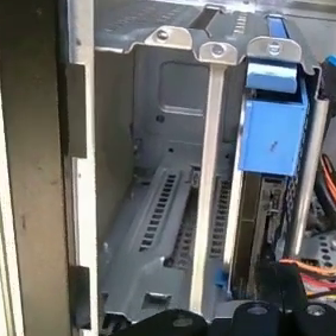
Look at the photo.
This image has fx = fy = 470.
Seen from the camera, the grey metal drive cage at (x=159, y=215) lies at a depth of 28.0 centimeters.
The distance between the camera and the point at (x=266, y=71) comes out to 14.9 centimeters.
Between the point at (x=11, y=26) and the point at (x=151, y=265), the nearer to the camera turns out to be the point at (x=11, y=26).
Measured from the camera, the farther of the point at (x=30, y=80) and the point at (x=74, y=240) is the point at (x=74, y=240).
